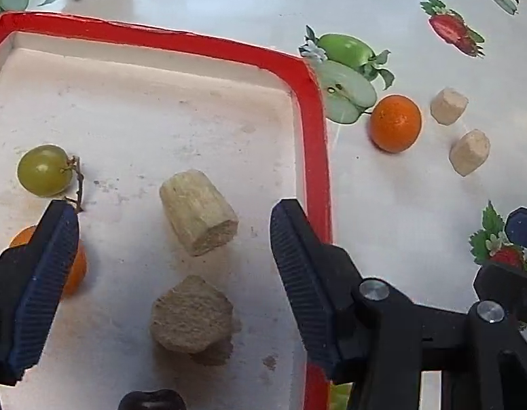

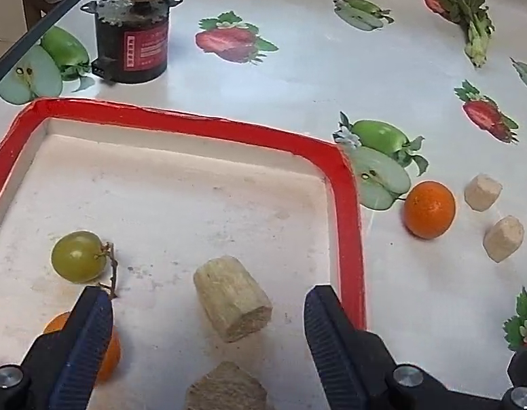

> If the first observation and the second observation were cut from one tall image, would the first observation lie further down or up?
down
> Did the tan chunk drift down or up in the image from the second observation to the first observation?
up
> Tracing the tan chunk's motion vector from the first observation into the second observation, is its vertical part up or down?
down
